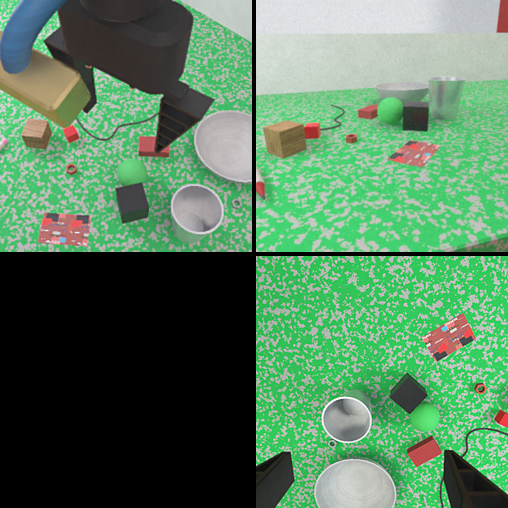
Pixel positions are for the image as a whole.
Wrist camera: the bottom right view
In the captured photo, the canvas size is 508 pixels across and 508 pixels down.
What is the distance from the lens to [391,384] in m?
0.456

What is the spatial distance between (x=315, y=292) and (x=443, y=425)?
0.347m

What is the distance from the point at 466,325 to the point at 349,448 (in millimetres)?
338

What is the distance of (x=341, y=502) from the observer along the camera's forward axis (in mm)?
507

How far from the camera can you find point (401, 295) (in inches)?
16.37

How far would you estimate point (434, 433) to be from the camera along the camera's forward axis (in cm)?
47.4

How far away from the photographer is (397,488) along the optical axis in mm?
511

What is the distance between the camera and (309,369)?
46.0 cm

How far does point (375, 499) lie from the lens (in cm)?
50.6

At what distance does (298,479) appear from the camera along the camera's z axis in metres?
0.522

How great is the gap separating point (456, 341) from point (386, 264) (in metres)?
0.180

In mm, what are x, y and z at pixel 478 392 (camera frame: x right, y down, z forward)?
(187, 21, 436)

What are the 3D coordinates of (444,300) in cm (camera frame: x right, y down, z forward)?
(11.2, -14.6, 41.2)

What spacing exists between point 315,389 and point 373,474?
0.217m

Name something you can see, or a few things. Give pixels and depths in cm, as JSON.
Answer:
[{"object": "nut", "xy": [482, 390], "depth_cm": 44.0}, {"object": "ball", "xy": [424, 417], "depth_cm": 40.9}, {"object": "card", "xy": [449, 337], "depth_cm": 42.5}, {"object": "cup", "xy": [348, 416], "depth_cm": 46.1}, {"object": "block", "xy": [408, 393], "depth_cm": 40.8}, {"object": "cube", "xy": [504, 418], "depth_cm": 43.1}]
